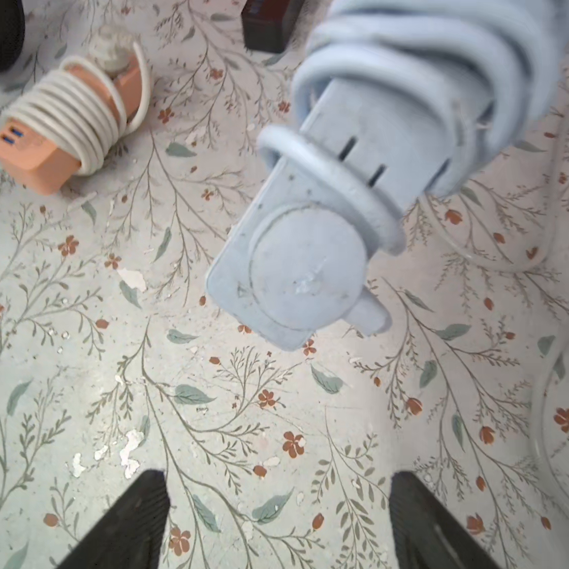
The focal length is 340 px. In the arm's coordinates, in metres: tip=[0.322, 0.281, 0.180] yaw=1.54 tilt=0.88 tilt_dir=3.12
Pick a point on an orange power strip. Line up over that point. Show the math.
Orange power strip: pixel (29, 155)
Going straight down, the gripper lands at: (281, 472)
Gap right in the image ≈ -0.211 m
Gap up in the image ≈ 0.221 m
Image right, in the arm's axes = (cos(yaw), sin(yaw)) = (cos(1.54), sin(1.54)) = (0.031, 1.000)
Image up, in the arm's axes = (-sin(yaw), cos(yaw)) = (-1.000, 0.031)
Move = gap right × image right + gap up × image up = -0.211 × (0.031, 1.000) + 0.221 × (-1.000, 0.031) = (-0.228, -0.204) m
Goal = tip + move = (0.322, 0.281) + (-0.228, -0.204) = (0.094, 0.077) m
Distance to move = √((-0.228)² + (-0.204)²) = 0.306 m
Lined up already (within 0.02 m)? 0.306 ≥ 0.02, so no
